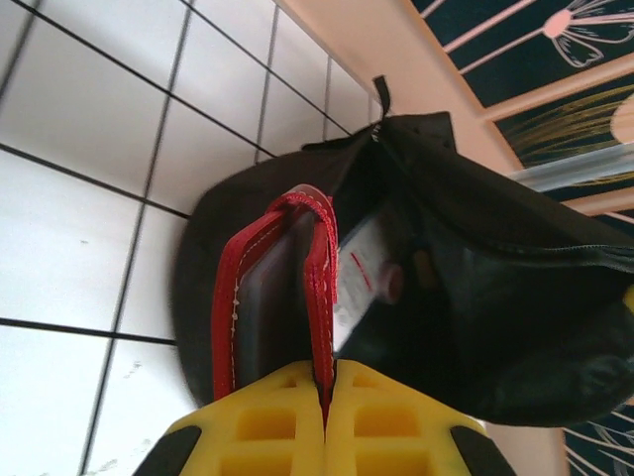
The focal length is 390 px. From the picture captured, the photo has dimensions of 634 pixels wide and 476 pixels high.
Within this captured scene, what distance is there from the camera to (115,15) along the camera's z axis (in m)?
0.30

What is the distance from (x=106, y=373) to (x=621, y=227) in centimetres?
88.5

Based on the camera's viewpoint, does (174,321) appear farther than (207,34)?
No

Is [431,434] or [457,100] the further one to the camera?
[457,100]

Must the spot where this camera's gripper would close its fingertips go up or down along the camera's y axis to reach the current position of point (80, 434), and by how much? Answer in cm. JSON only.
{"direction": "down", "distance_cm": 8.5}

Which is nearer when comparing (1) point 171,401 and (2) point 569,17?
(1) point 171,401

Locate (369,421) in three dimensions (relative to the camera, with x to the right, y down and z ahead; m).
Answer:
(0.010, 0.034, 0.072)

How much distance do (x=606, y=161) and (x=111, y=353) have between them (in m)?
0.91

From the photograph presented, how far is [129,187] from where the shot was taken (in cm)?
28.9

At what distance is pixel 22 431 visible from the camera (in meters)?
0.22

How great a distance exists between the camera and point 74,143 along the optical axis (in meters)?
0.27

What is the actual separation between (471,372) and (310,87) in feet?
1.21

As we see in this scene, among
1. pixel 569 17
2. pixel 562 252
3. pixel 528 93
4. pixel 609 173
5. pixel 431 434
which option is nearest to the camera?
pixel 431 434

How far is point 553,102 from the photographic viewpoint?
65.4 centimetres

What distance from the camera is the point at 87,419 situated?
242mm

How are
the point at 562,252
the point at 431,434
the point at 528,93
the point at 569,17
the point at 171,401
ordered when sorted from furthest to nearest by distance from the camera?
the point at 528,93
the point at 569,17
the point at 171,401
the point at 562,252
the point at 431,434

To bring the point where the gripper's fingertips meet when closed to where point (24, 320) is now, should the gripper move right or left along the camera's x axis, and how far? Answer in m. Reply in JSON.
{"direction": "left", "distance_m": 0.172}

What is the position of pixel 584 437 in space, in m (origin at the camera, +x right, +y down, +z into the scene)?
(0.477, 0.349, 0.686)

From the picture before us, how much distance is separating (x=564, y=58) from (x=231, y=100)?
498 millimetres

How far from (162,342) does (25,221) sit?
12.0cm

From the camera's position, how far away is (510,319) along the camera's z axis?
328 mm

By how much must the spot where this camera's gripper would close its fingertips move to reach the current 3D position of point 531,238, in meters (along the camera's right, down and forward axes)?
(0.130, -0.035, 0.143)

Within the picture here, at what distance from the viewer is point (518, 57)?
0.57 meters

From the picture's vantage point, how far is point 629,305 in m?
0.24

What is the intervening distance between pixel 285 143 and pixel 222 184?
125 mm

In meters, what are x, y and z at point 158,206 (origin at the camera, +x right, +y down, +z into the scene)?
(-0.122, -0.026, 0.305)

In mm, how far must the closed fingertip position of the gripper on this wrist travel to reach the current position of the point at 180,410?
238
